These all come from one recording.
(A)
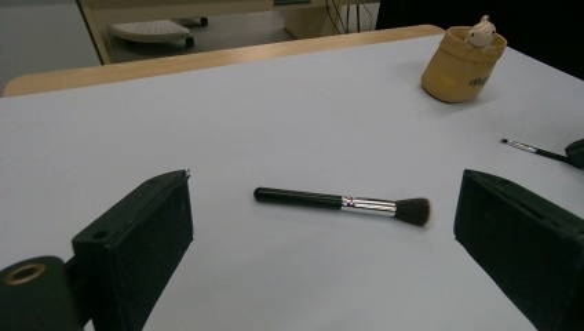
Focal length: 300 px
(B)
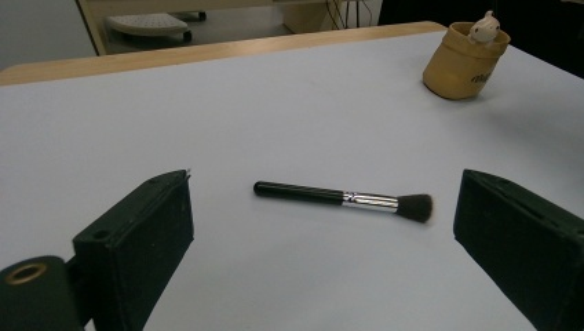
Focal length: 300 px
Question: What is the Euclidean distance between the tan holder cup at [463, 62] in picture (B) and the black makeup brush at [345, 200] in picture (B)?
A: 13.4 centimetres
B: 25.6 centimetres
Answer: B

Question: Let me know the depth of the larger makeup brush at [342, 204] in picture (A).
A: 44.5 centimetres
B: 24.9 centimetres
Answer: B

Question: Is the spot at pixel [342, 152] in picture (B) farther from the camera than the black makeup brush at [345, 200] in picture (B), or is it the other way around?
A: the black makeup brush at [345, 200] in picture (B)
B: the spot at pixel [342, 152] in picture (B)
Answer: B

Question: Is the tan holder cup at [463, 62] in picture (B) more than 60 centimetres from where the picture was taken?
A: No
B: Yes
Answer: A

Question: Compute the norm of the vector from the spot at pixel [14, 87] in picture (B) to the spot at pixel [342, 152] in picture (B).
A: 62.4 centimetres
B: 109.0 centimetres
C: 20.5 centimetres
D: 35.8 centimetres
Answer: D

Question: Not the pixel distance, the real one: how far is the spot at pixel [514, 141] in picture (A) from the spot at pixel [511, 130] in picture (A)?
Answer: 2.3 centimetres

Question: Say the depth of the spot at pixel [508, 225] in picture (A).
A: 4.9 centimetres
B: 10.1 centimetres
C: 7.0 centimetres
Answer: C

